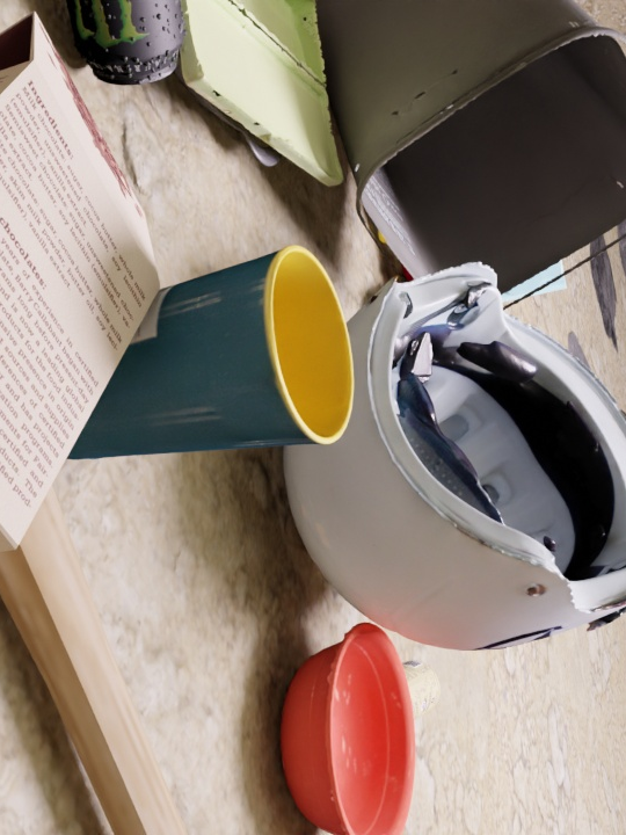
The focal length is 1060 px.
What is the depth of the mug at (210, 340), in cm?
43.4
